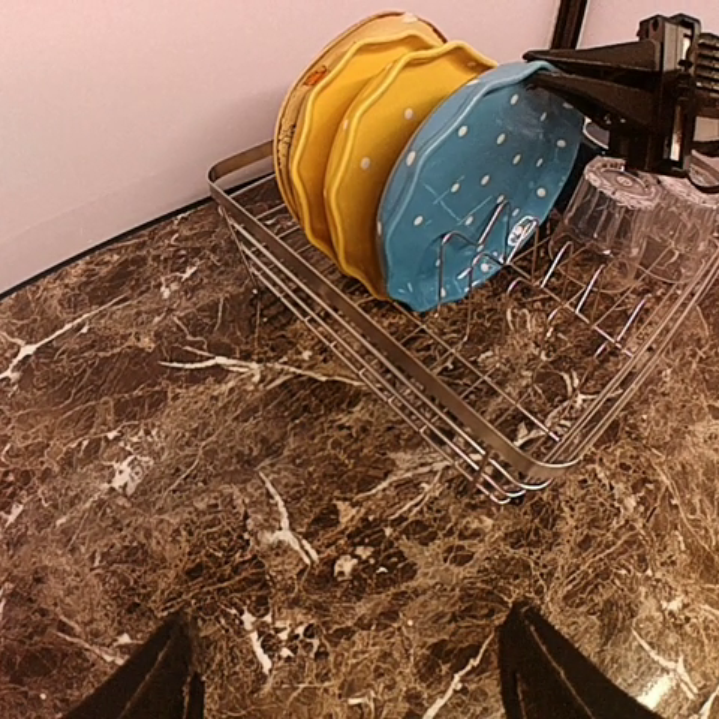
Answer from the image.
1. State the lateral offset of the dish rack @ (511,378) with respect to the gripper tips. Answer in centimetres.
Right: 12.5 cm
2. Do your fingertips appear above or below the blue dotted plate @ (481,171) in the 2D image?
Below
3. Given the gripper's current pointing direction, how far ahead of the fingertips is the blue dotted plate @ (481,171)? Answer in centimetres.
Approximately 26.8 cm
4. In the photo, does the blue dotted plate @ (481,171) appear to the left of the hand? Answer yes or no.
No
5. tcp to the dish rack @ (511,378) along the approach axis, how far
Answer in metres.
Approximately 0.277 m
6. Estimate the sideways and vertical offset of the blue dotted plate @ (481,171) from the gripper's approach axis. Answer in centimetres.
Right: 8.6 cm and up: 7.4 cm
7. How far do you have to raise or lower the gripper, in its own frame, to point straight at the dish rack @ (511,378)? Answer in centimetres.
Down: 7.7 cm
